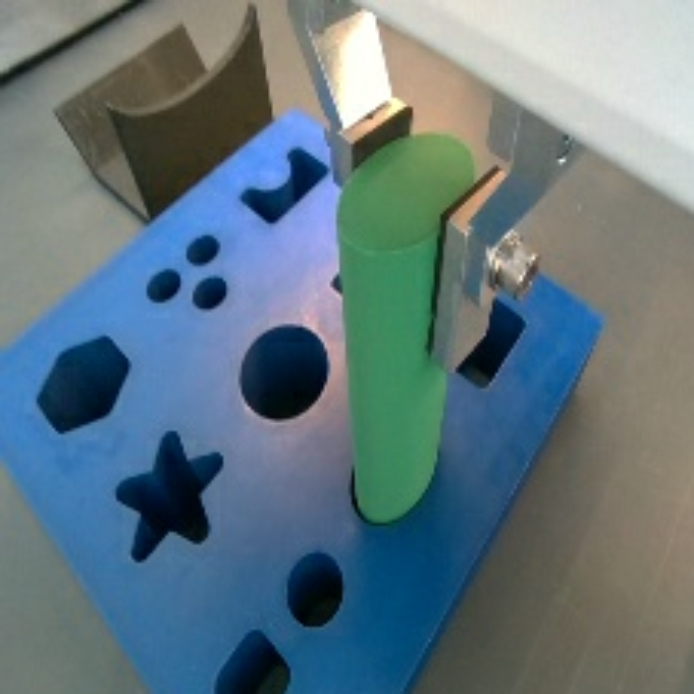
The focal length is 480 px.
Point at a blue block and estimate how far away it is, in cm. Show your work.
Location: (191, 472)
Endpoints: (53, 311), (462, 585)
Size in pixels = sqrt((462 - 53)**2 + (585 - 311)**2) = 492 px
Physical size ~ 23.0 cm
Depth = focal length * physical size / size in pixels = 480 * 23.0 / 492 = 22.4 cm
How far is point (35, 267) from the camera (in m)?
0.331
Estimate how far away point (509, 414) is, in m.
0.220
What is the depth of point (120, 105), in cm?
37.1
